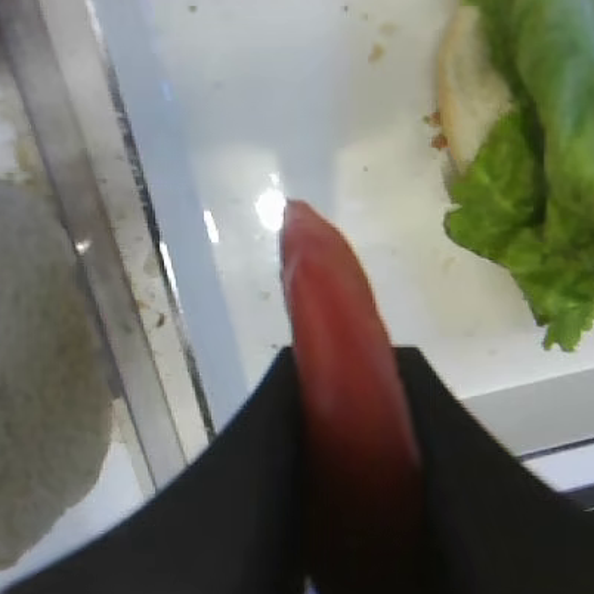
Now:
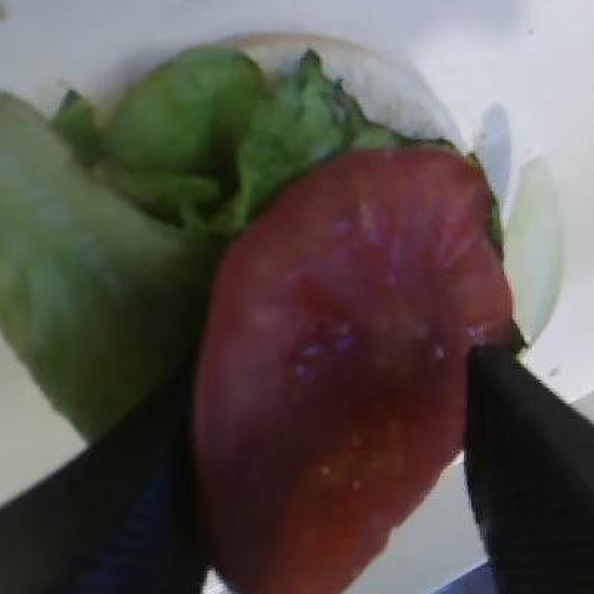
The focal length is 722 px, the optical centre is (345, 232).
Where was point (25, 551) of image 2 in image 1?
on the gripper
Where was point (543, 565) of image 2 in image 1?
on the gripper
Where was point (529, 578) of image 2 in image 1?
on the gripper
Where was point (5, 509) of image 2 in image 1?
on the gripper
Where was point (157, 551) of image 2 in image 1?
on the gripper
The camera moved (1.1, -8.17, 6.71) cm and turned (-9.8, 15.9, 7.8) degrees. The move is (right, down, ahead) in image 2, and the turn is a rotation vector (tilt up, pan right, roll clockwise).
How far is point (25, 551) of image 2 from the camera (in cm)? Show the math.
In image 1: it moves with the camera, so can't triangulate
Estimated depth ≈ 6.3 cm
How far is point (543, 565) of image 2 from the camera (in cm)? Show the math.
In image 1: it moves with the camera, so can't triangulate
Estimated depth ≈ 8.2 cm
